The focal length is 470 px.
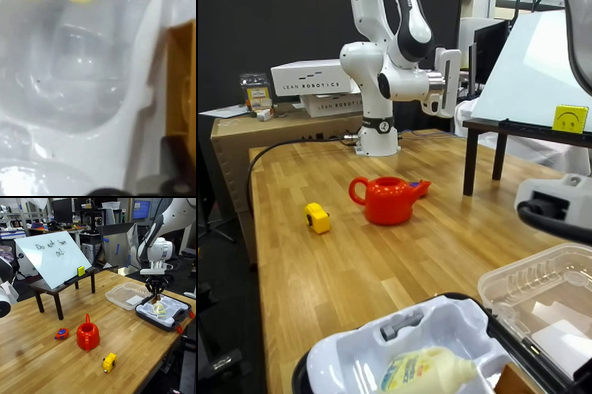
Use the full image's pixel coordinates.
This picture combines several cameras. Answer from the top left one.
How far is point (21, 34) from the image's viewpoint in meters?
0.192

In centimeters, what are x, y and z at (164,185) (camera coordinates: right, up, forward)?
(1.9, -2.4, 12.9)

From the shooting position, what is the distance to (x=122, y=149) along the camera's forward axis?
179 millimetres

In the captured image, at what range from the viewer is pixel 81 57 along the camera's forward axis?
19.5 cm

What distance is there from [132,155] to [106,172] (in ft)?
0.041

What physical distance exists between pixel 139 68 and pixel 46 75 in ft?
0.143

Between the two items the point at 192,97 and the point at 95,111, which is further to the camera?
the point at 95,111

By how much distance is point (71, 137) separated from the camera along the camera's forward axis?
183mm

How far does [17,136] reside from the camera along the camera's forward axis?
194 mm

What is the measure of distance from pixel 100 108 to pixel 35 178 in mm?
40

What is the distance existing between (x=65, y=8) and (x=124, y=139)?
0.058 metres

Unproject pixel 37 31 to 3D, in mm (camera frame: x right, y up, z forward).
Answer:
(-25, 27, 194)

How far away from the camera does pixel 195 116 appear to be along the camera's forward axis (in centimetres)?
15.2

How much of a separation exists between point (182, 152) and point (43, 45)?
0.077 metres

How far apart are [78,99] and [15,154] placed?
1.36 inches

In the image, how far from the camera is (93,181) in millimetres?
184

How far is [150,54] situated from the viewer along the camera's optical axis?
0.173 m

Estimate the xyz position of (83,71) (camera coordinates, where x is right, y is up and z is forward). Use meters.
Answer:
(-0.006, 0.011, 0.195)

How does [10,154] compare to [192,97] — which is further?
[10,154]

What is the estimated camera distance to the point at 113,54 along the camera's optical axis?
0.627ft
